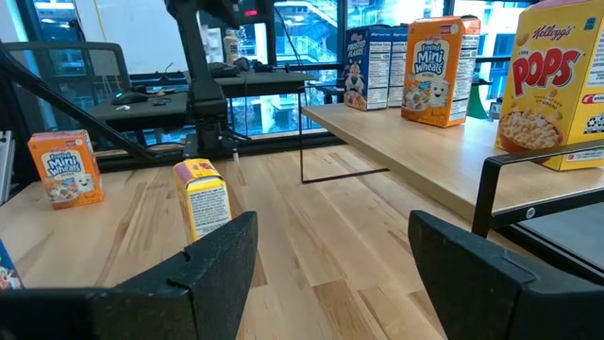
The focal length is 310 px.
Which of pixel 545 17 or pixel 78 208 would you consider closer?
pixel 545 17

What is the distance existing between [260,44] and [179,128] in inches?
23.35

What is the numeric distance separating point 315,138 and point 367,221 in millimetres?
426

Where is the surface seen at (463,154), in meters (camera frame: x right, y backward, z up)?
(0.144, -0.282, 0.015)

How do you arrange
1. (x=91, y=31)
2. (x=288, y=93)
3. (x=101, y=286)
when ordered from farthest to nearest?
(x=91, y=31)
(x=288, y=93)
(x=101, y=286)

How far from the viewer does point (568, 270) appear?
34.3 centimetres

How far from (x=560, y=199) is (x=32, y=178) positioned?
85.4 centimetres

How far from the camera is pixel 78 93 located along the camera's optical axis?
1426 millimetres

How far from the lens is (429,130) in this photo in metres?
0.364

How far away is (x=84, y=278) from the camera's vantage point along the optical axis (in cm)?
35.4

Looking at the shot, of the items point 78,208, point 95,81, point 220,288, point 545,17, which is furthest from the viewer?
point 95,81

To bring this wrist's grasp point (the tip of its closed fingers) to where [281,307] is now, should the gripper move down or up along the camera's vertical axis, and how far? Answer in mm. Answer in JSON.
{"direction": "down", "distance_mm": 120}

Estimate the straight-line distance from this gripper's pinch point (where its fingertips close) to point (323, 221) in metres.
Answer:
0.359

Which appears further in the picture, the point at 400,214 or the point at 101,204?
the point at 101,204

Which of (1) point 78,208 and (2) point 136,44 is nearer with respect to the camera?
(1) point 78,208

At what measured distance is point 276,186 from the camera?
58.5 centimetres

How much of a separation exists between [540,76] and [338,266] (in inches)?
10.69

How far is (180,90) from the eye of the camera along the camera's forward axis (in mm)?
1358

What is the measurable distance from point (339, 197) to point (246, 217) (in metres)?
0.441

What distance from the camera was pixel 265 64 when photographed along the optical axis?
139.7 cm

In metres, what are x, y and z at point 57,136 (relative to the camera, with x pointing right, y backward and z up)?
(-0.400, -0.482, 0.054)

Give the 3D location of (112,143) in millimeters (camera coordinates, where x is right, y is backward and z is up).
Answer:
(-418, -649, 58)

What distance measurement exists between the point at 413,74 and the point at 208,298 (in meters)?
0.391

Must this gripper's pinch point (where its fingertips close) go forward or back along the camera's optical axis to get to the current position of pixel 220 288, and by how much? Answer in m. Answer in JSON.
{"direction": "back", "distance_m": 0.035}

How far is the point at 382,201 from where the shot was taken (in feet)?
1.695

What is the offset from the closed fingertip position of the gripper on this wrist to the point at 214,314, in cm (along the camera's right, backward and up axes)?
(-3.2, 3.8, -1.5)

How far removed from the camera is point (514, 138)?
27.5 centimetres
